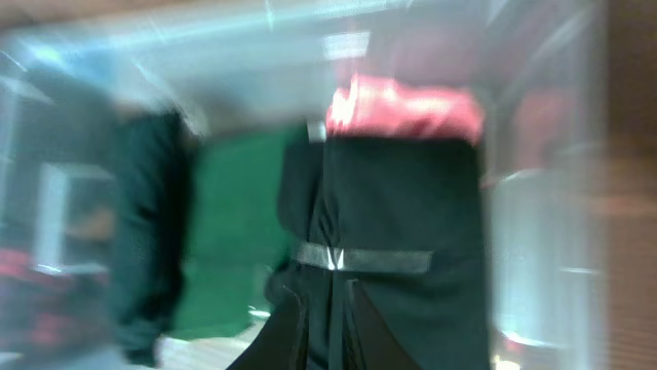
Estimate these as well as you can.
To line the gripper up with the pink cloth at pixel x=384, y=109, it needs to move 4.1 centimetres right.
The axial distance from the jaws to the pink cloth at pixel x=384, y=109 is 16.4 centimetres.
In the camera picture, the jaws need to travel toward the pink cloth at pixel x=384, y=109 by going up.
